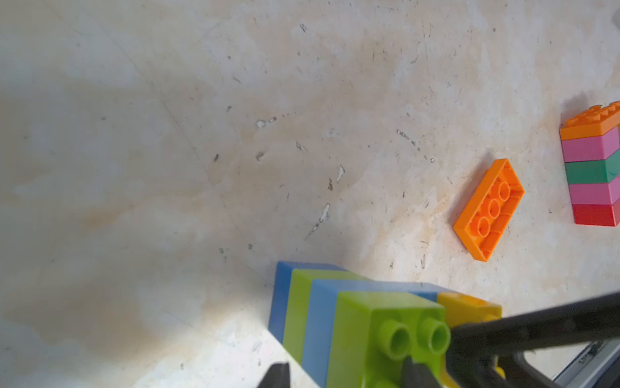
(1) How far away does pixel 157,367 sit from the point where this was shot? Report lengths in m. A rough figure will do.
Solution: It's about 0.13 m away.
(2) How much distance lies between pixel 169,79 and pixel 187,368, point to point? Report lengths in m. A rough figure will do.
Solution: About 0.11 m, straight-line.
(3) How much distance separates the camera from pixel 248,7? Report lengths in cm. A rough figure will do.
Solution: I'd say 15 cm.
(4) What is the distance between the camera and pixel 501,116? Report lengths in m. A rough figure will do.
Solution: Roughly 0.23 m from the viewpoint.
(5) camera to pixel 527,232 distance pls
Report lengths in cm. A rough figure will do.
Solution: That's 25 cm.
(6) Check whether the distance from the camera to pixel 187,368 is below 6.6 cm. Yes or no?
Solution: no
